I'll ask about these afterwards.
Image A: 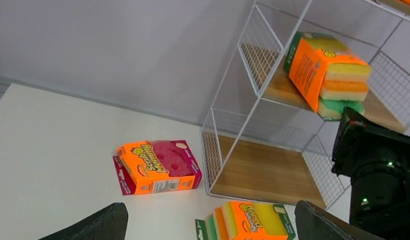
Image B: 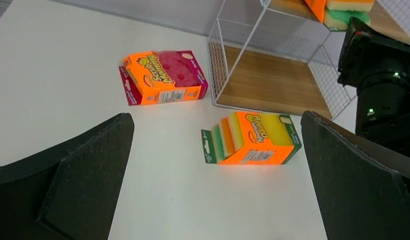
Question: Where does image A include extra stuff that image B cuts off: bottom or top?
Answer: top

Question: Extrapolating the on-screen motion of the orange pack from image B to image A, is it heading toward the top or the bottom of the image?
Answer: the bottom

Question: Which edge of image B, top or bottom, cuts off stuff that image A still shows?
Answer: top

